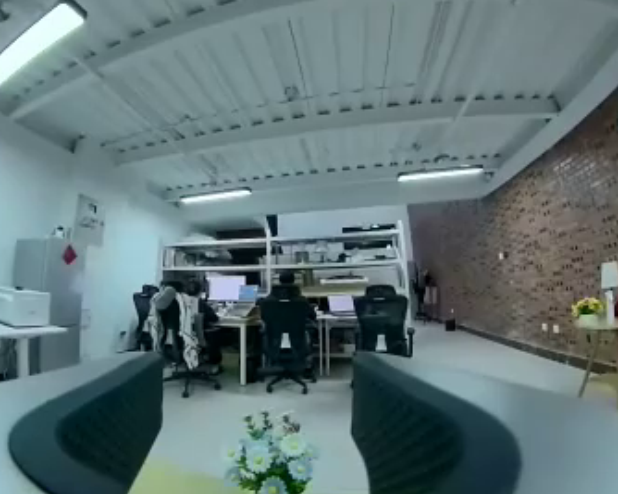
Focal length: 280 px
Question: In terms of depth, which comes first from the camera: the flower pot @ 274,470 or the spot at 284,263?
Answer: the flower pot @ 274,470

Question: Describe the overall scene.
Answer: A wide-angle view shows a room with dark swivel chairs at desks holding screens, in front of a tall white shelving unit. A brick wall runs along the right, and a pale wall with a tall grey cabinet is on the left. Blue and white flowers stand in the foreground between two dark, curved gripper fingers.

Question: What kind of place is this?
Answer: An office workspace.

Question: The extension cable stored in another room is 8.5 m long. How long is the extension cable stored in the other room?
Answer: The extension cable is 8.5 m long.

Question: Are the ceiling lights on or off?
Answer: They are on.

